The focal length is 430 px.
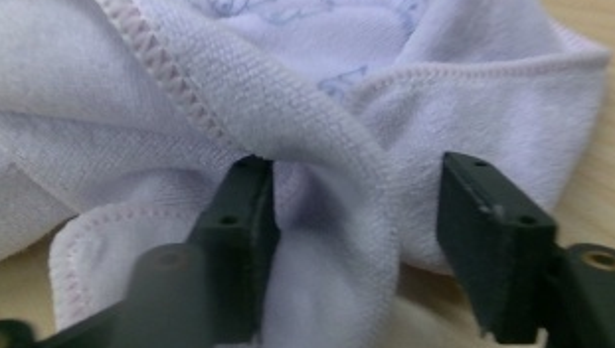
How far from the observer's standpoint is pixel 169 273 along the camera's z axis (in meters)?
0.07

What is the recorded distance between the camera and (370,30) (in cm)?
16.9

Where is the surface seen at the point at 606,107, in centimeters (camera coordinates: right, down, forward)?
(10.4, -2.3, 14.5)

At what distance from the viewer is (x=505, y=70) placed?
11.5cm

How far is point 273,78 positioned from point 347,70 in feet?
0.27

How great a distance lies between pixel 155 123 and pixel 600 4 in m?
0.18

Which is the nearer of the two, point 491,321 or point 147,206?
point 491,321

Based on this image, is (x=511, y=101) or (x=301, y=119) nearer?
(x=301, y=119)

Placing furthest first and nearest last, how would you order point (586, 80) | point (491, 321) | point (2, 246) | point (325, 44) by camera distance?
point (325, 44), point (2, 246), point (586, 80), point (491, 321)

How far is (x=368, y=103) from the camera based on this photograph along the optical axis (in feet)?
0.36

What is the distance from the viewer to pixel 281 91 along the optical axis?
3.42 inches

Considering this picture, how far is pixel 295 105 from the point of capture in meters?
0.09

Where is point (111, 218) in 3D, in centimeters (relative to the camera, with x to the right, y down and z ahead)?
(-4.9, 1.1, 11.0)

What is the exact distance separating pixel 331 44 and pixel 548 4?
3.70 inches

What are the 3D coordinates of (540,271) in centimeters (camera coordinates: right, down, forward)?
(3.9, 1.6, 7.0)

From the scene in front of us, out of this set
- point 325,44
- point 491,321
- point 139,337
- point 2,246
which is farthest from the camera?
point 325,44

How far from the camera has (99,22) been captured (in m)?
0.09

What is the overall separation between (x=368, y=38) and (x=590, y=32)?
0.285 ft

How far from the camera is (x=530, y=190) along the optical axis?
104 mm

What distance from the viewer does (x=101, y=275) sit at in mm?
101

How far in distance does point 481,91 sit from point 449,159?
0.03 meters

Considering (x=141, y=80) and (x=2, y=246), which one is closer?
(x=141, y=80)

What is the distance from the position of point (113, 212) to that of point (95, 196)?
0.01 metres
